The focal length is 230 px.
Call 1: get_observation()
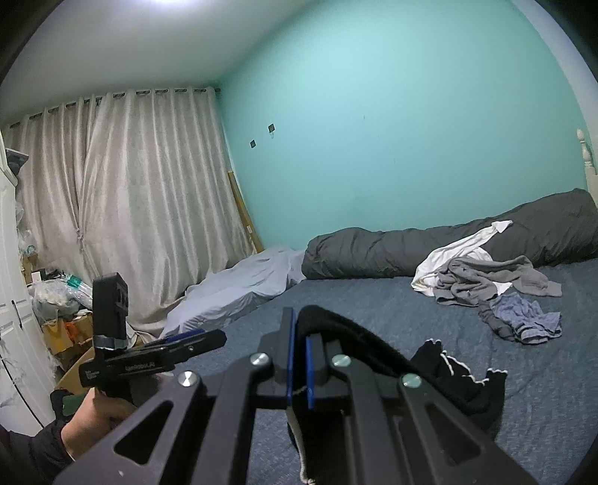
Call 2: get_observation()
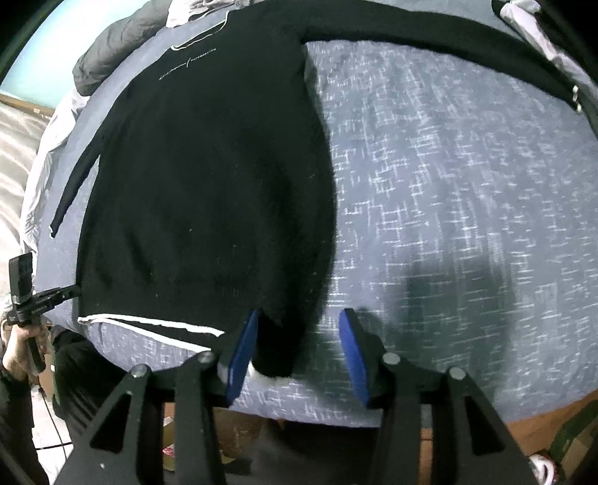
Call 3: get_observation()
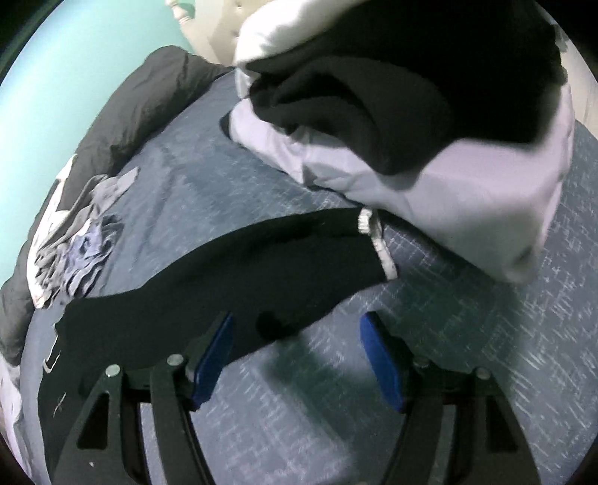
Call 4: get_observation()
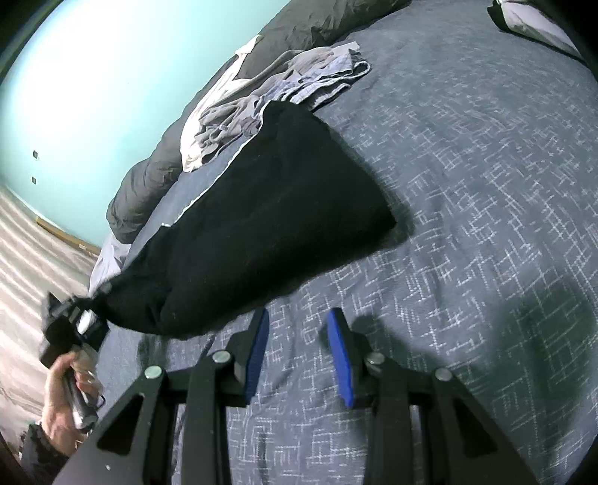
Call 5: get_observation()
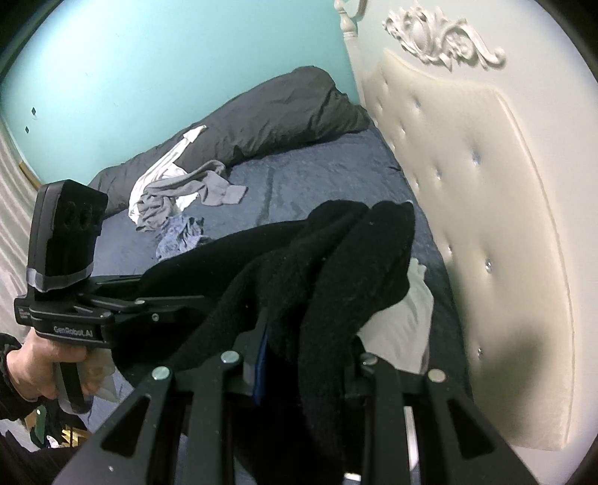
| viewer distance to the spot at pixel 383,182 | 1.8 ft |
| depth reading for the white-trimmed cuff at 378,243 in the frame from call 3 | 0.5 ft |
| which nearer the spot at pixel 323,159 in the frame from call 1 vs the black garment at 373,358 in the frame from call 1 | the black garment at 373,358 in the frame from call 1 |
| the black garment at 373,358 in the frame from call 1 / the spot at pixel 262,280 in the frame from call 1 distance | 4.7 ft |
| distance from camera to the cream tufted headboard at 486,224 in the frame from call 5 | 0.7 ft |
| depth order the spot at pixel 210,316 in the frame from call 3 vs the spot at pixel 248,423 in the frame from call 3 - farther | the spot at pixel 210,316 in the frame from call 3 |
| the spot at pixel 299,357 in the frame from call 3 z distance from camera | 0.5 ft |
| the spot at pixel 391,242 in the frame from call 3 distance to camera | 0.5 ft |
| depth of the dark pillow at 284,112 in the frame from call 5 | 2.3 ft |
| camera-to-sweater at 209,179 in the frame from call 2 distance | 0.6 ft |
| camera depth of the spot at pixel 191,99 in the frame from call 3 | 2.1 ft |
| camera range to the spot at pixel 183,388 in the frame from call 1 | 0.2 ft |
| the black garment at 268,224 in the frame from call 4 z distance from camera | 0.6 ft |
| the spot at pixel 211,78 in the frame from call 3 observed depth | 2.1 ft |
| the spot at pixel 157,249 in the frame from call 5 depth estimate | 2.2 ft |
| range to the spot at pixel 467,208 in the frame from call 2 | 0.4 ft |
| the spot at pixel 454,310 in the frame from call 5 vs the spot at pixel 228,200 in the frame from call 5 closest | the spot at pixel 454,310 in the frame from call 5 |
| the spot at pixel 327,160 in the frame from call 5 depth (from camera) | 2.3 ft |
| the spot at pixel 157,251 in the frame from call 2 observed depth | 0.7 ft |
